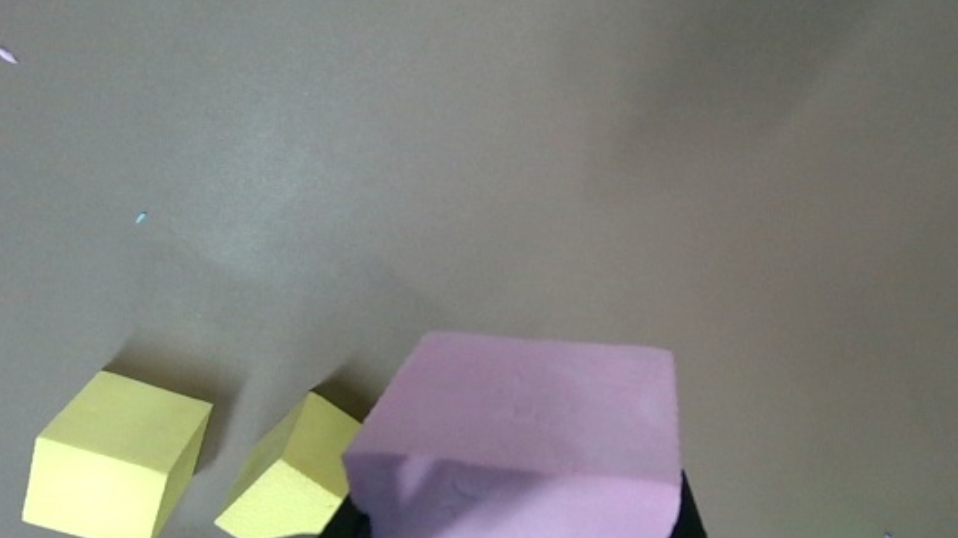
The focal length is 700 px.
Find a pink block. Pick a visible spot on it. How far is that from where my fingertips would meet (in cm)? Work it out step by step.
Where the fingertips would meet: at (524, 523), depth ≈ 16.4 cm
Pink block: at (513, 466), depth ≈ 12.2 cm
Ahead = object depth − fingertip depth = 12.2 − 16.4 = -4.2 cm
Right of the fingertips ≈ 0.1 cm
Down from the fingertips ≈ -2.6 cm
Straight-line distance = √(ahead² + right² + down²) = √((-4.2)² + 0.1² + (-2.6)²) = 4.9 cm
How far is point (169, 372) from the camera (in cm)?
39.9
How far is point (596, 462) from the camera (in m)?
0.125
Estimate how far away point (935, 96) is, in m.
0.358
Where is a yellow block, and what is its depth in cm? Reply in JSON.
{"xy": [114, 459], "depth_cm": 35.1}
